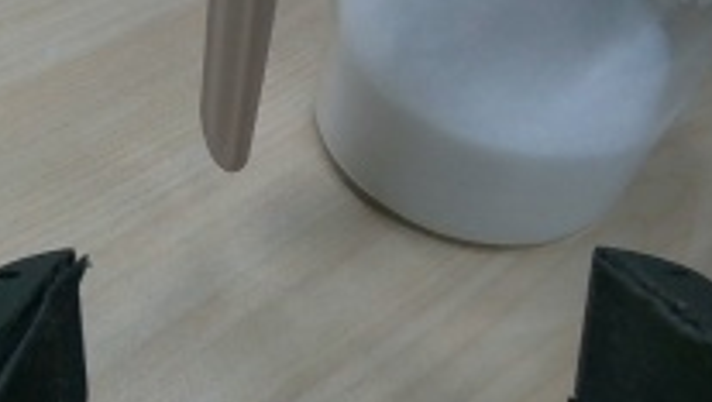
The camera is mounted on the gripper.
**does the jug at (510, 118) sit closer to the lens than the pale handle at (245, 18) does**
no

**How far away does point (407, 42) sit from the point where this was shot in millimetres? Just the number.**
141

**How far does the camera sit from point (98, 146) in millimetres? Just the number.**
174

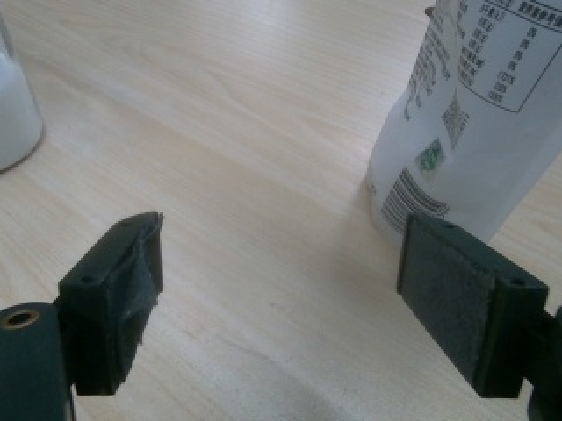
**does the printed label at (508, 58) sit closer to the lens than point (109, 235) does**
no

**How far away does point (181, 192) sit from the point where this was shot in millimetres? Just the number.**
195

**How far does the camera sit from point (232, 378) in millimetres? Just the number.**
136

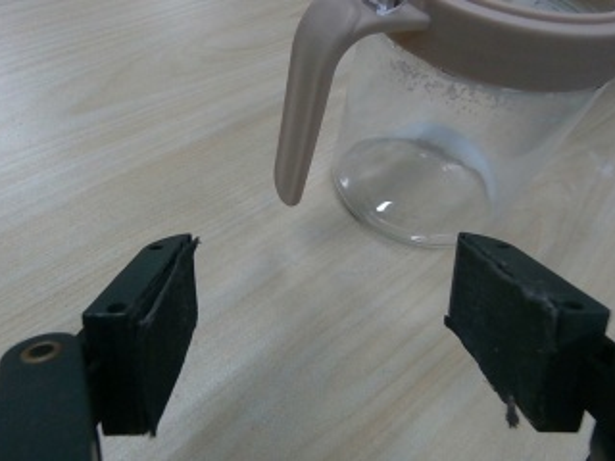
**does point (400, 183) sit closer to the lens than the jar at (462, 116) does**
no

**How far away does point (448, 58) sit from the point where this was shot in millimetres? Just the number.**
110

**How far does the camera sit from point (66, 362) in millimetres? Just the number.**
63

